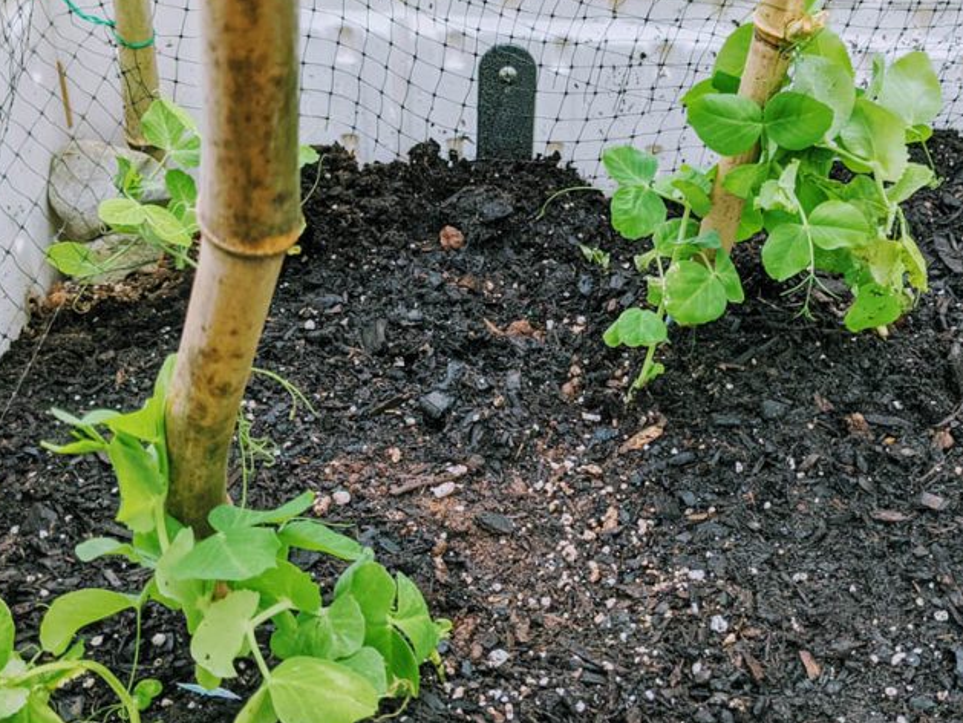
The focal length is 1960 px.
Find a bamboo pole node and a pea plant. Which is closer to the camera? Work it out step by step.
Bamboo pole node: at (254, 245), depth ≈ 67.5 cm
Pea plant: at (789, 181), depth ≈ 92.7 cm
Compare the depths: 67.5 < 92.7
Answer: bamboo pole node
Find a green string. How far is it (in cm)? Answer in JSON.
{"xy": [89, 17], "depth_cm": 107.8}
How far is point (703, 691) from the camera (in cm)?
88.3
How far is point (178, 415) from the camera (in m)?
0.738
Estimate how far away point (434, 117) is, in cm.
120.2
